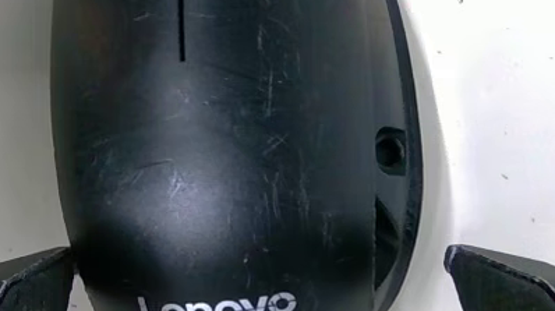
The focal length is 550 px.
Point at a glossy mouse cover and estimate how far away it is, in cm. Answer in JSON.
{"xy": [234, 102], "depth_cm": 8.9}
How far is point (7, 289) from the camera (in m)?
0.073
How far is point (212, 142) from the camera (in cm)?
8.8
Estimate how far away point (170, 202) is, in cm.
8.8
